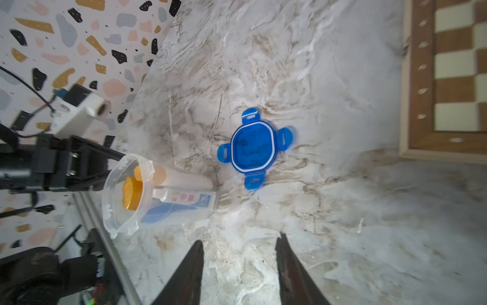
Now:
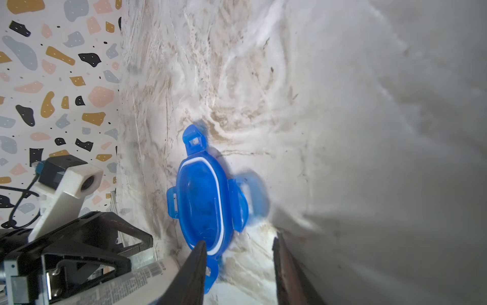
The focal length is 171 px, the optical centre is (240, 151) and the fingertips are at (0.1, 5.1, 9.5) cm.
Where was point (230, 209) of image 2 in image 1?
[277, 143]
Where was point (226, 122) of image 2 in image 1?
[276, 107]
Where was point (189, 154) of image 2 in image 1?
[245, 123]
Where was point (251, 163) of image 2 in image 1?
[290, 122]
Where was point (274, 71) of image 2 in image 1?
[305, 89]
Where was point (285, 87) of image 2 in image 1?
[309, 94]
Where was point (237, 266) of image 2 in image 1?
[277, 171]
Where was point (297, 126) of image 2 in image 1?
[314, 107]
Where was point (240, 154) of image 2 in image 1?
[284, 120]
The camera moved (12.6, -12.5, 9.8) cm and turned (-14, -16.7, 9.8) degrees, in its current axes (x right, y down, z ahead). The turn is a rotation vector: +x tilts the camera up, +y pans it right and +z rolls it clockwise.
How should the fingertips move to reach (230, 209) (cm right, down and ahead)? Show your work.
Same point in image 1: (277, 143)
Lens distortion: small
Corrected for the turn = (277, 143) rotated by (14, 16.7, -9.8) degrees = (332, 84)
Parallax in y = 84 - 209 = -125 px
Pixels from centre = 84 - 151 = -67 px
Depth = (focal length · move down - pixels from centre · move ahead) / parallax = (171 · (-12.5) - (-67) · 9.8) / (-125) = (-2137.5 - (-656.6)) / (-125) = -1480.9 / (-125) = 11.8 cm
Right of the camera ≈ -0.7 cm
Down from the camera ≈ 3.7 cm
From the fingertips = (right, down, depth) - fingertips = (-0.7, 3.7, 11.8) - (0.1, 5.1, 9.5) = (-0.8, -1.4, 2.3) cm
Between the fingers? no
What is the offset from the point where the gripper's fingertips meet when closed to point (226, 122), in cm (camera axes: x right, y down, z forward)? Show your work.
Same point in image 1: (276, 107)
Lens distortion: small
Corrected for the turn = (276, 107) rotated by (14, 16.7, -9.8) degrees = (326, 38)
Parallax in x = 326 - 226 = 100 px
Pixels from centre = 326 - 240 = 86 px
Depth = (focal length · move right - pixels from centre · move ahead) / parallax = (171 · 12.6 - 86 · 9.8) / 100 = (2154.6 - 842.8) / 100 = 1311.8 / 100 = 13.1 cm
Right of the camera = (x - centre x) · depth / focal length = (226 - 240) · 13.1 / 171 = -1.1 cm
Down from the camera = (y - centre y) · depth / focal length = (122 - 151) · 13.1 / 171 = -2.2 cm
From the fingertips = (right, down, depth) - fingertips = (-1.1, -2.2, 13.1) - (0.1, 5.1, 9.5) = (-1.2, -7.3, 3.6) cm
Between the fingers? no
